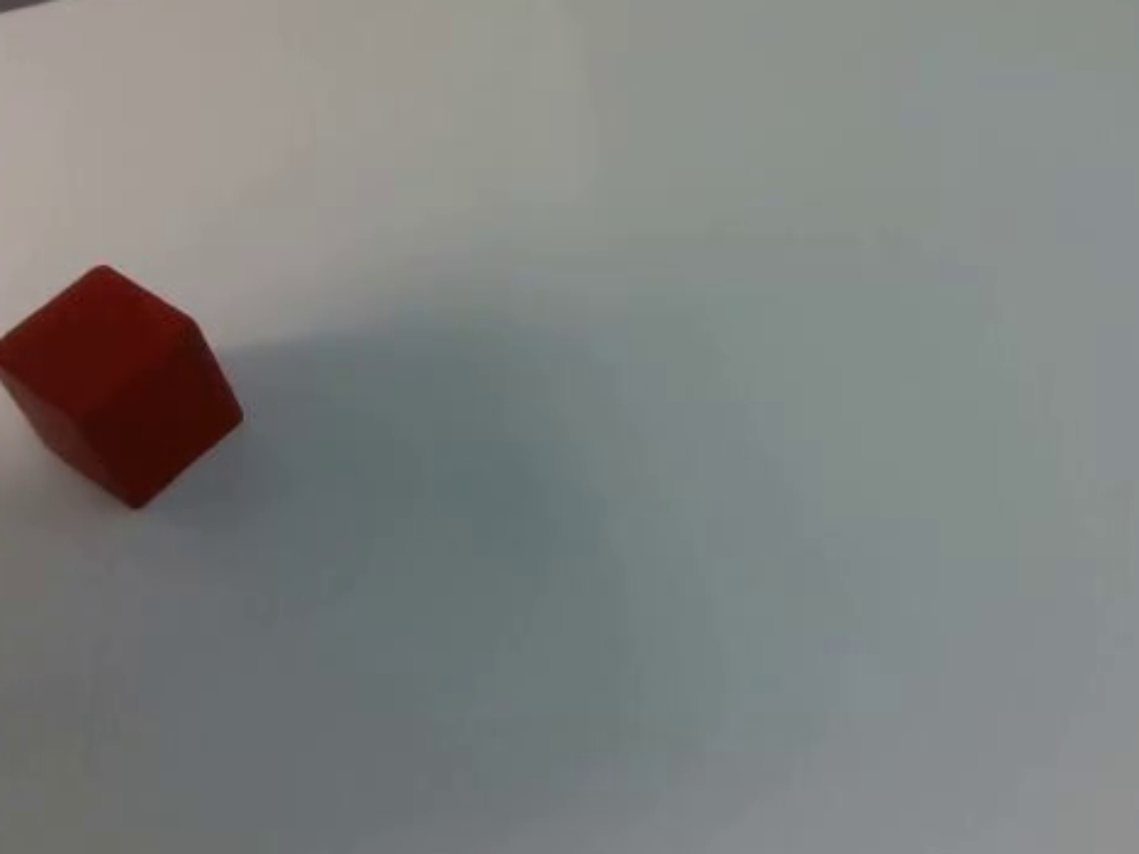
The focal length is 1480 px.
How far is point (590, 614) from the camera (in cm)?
45.6
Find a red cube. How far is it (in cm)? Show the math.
Position in the image: (118, 380)
Opposite edges: (54, 299), (186, 468)
Span in pixels = √((186 − 54)² + (468 − 299)²) = 214 px
Actual span ≈ 6.8 cm
Depth = focal length × actual span ÷ span in pixels = 1480 × 6.8 ÷ 214 = 47.0 cm
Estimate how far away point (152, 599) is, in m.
0.474
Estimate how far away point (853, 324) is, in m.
0.516
